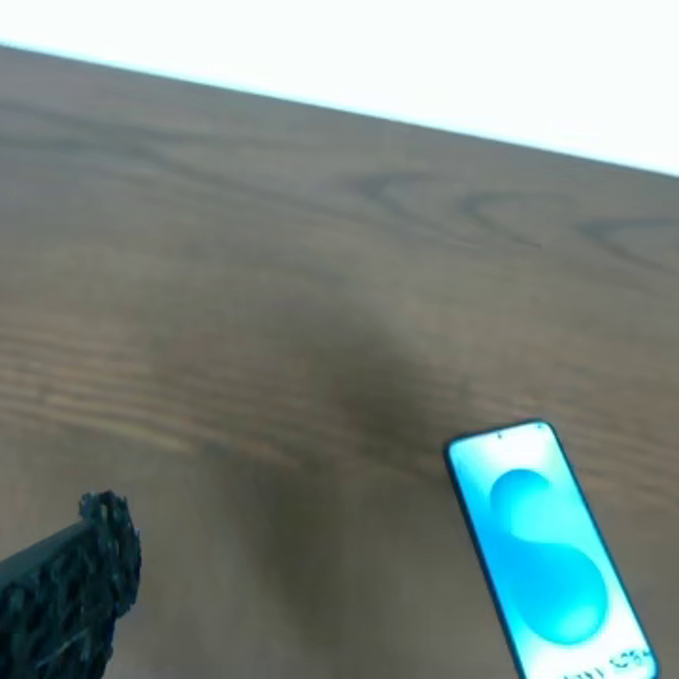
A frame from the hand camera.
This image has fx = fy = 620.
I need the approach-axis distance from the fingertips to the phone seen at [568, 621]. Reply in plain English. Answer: About 15.9 centimeters along the axis.
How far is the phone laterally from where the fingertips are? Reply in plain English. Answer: About 7.8 centimeters to the right, I think.
